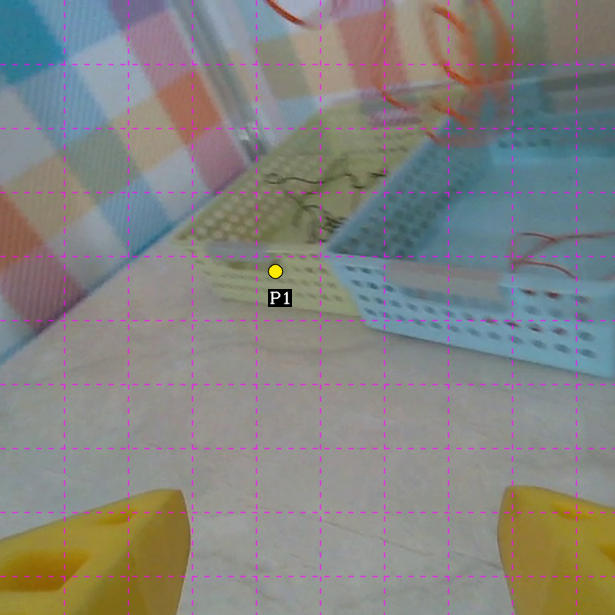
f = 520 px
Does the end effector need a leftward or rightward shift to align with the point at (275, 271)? Left
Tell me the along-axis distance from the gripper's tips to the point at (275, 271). 0.361 meters
